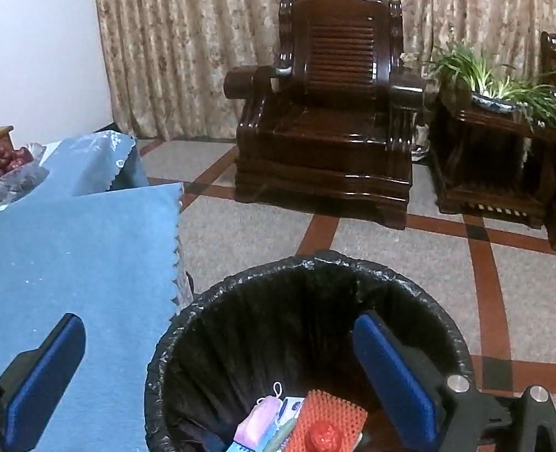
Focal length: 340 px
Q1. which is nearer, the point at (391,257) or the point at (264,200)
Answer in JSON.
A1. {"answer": "point at (391,257)"}

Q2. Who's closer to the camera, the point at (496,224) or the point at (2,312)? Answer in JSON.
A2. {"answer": "point at (2,312)"}

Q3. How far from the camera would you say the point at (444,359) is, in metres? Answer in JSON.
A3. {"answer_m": 0.33}

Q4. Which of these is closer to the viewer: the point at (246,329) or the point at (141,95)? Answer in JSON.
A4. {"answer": "point at (246,329)"}

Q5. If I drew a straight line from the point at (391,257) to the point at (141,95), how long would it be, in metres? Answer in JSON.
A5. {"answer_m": 2.24}

